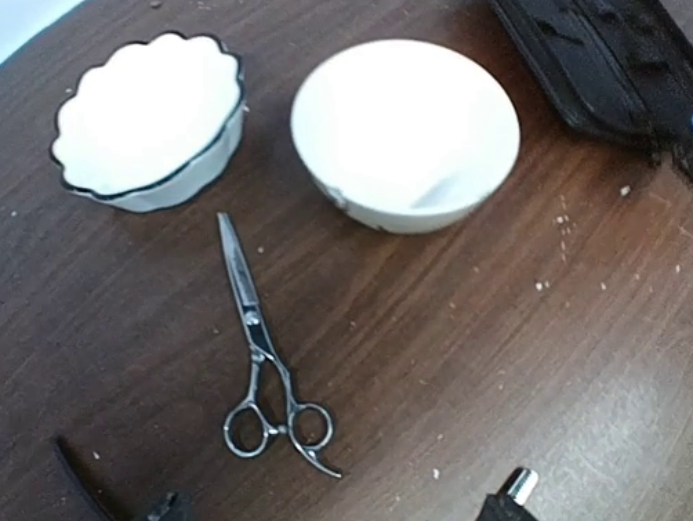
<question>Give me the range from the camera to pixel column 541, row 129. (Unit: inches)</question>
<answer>around 11.9 in</answer>
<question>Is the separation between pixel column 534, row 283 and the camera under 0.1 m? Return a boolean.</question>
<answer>false</answer>
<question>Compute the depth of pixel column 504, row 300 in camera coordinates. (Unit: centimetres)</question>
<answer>around 25.7 cm</answer>
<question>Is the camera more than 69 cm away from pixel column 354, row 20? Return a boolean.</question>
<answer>false</answer>
